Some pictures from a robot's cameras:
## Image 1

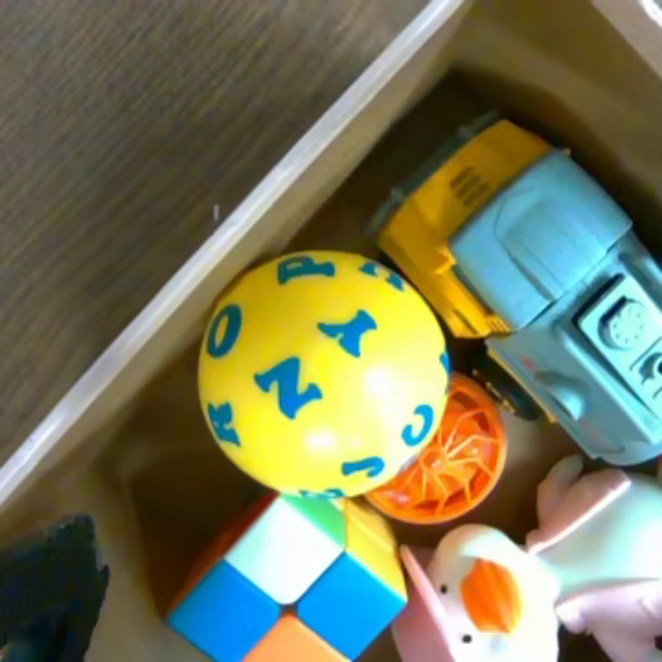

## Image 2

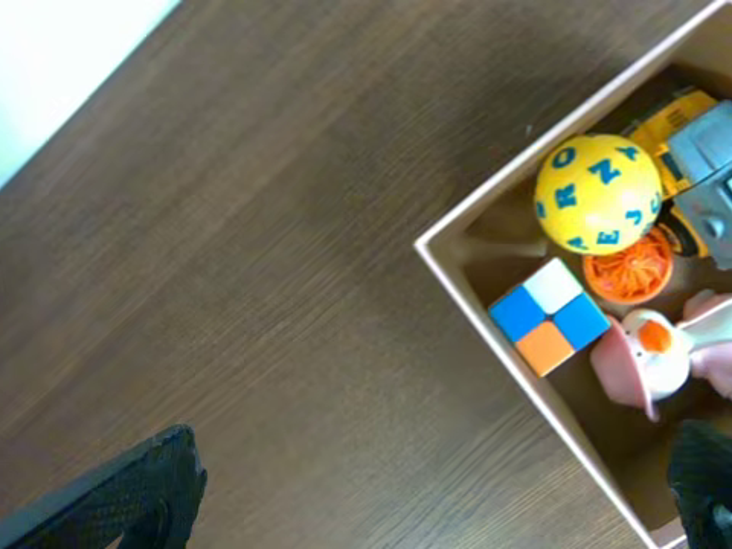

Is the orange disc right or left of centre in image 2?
right
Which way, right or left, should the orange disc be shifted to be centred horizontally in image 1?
left
